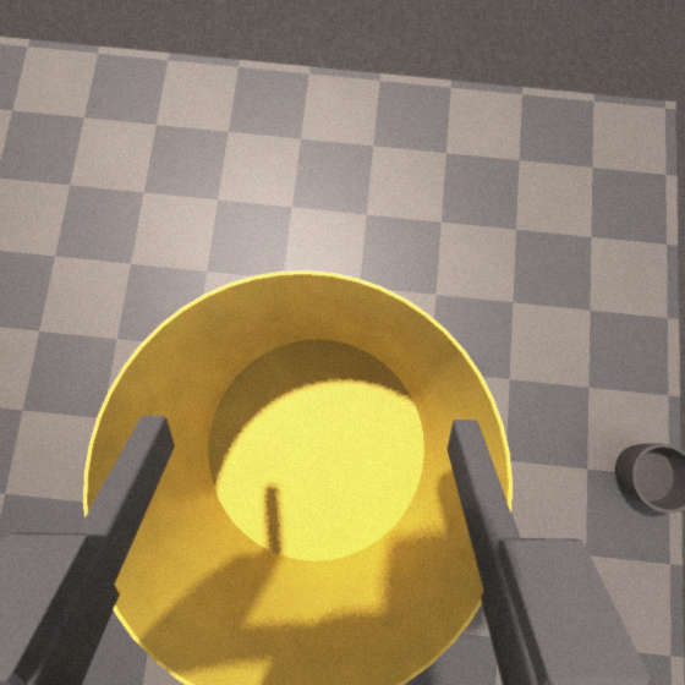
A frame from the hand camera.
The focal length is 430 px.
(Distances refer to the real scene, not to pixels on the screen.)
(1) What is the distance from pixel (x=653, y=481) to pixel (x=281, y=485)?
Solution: about 9.4 inches
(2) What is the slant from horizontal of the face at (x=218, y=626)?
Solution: about 86°
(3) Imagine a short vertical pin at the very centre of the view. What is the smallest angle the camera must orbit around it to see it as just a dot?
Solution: about 8°
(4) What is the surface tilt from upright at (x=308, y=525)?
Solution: about 90°
